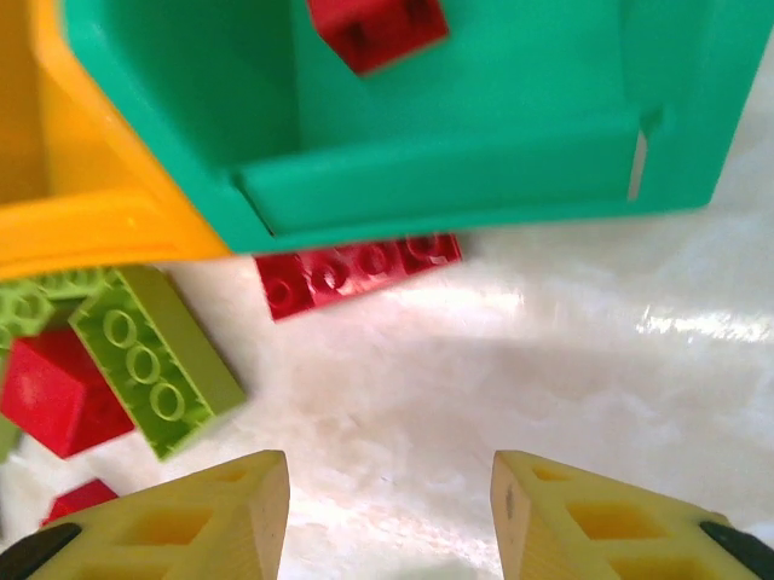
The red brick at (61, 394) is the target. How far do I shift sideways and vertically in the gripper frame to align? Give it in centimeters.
Left by 11.7 cm; down by 3.3 cm.

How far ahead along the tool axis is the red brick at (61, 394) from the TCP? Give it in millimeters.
68 mm.

